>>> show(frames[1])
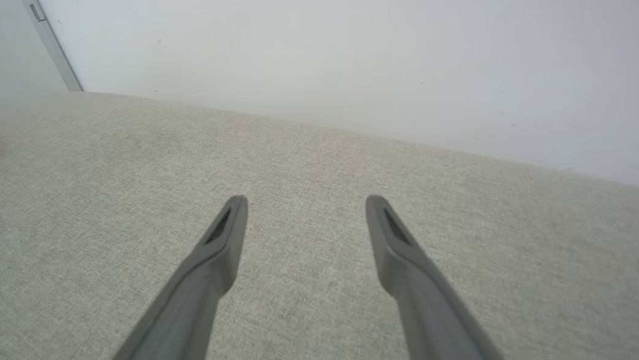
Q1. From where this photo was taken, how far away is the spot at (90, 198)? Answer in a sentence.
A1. The camera is separated from the spot at (90, 198) by 229 millimeters.

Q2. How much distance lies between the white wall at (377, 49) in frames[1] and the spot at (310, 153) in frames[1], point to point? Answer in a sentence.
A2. The Euclidean distance from the white wall at (377, 49) in frames[1] to the spot at (310, 153) in frames[1] measures 227 millimeters.

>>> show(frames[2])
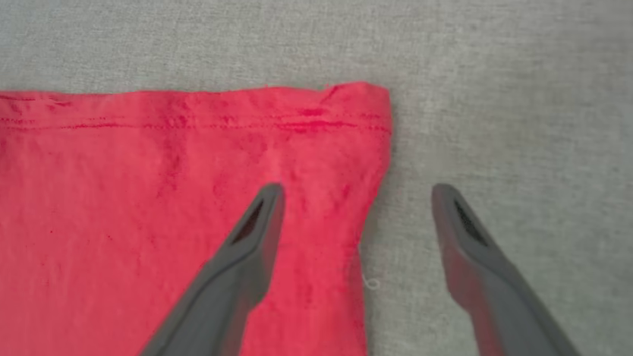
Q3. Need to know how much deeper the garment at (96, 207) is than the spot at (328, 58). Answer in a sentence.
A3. Relative to the spot at (328, 58), the garment at (96, 207) is further back by 34 millimeters.

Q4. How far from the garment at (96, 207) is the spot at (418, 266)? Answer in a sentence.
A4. The estimated distance from the garment at (96, 207) to the spot at (418, 266) is 168 millimeters.

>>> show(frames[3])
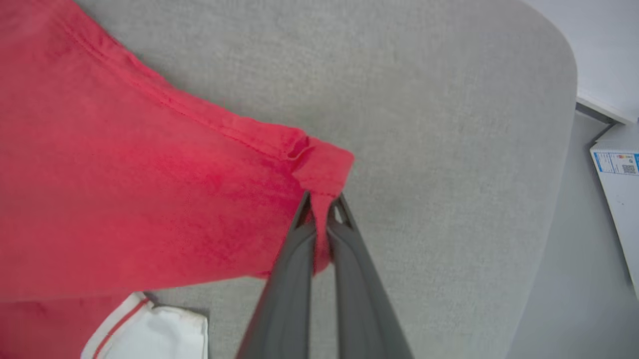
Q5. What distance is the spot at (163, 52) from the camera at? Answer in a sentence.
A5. The camera's distance to the spot at (163, 52) comes out to 175 millimeters.

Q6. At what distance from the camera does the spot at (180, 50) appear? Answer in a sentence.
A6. The camera is separated from the spot at (180, 50) by 178 millimeters.

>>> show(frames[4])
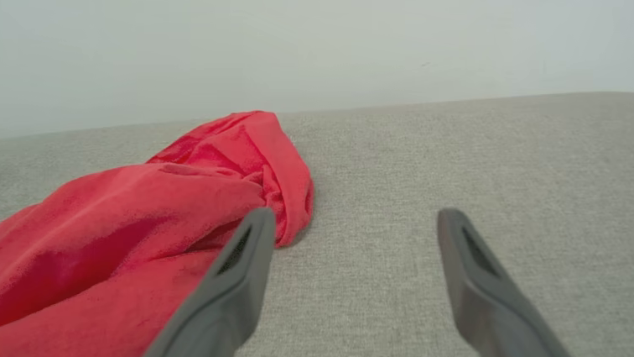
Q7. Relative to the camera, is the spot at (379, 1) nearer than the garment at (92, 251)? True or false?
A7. false

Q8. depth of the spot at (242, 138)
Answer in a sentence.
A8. Judging by eye, the spot at (242, 138) is 319 millimeters from the camera.

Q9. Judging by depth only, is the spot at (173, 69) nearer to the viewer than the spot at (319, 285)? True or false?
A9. false

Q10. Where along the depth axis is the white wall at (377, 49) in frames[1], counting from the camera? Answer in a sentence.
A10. The depth at the white wall at (377, 49) in frames[1] is 427 millimeters.

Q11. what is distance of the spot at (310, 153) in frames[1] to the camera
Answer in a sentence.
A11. Relative to the camera, the spot at (310, 153) in frames[1] sits at a depth of 291 millimeters.

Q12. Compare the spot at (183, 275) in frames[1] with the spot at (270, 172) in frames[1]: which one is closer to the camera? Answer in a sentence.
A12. Of the spot at (183, 275) in frames[1] and the spot at (270, 172) in frames[1], nearest the camera position is the spot at (183, 275) in frames[1].

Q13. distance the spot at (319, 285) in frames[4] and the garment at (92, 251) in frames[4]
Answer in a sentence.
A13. From the spot at (319, 285) in frames[4] to the garment at (92, 251) in frames[4] it is 116 millimeters.

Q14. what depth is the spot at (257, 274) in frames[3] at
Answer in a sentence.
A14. The spot at (257, 274) in frames[3] sits 195 millimeters from the camera.

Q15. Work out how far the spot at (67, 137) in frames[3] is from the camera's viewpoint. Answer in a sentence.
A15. Relative to the camera, the spot at (67, 137) in frames[3] sits at a depth of 173 millimeters.

